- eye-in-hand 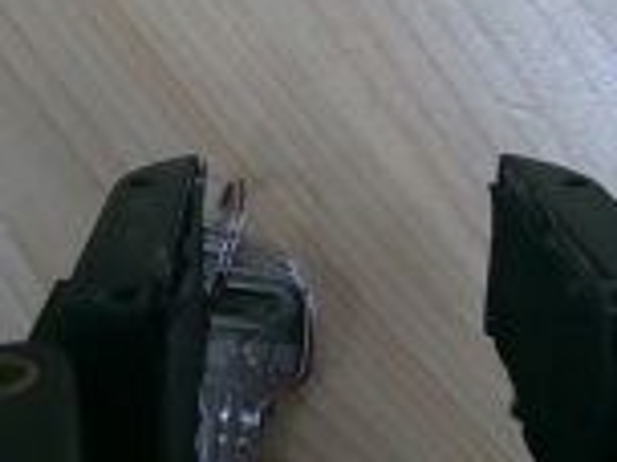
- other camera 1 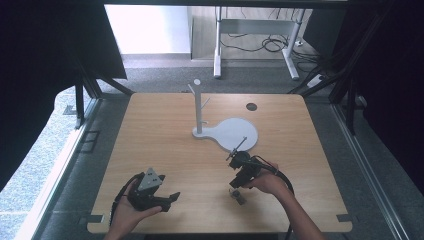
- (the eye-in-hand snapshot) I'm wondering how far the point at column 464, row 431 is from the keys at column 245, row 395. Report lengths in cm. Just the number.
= 3.9
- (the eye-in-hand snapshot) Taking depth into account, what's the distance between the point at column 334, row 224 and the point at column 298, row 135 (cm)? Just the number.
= 1.7
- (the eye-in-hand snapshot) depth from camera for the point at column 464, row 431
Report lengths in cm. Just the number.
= 15.6
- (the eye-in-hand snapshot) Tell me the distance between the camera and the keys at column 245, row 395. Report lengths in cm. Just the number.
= 14.7
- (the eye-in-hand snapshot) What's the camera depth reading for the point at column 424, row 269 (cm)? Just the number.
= 15.3
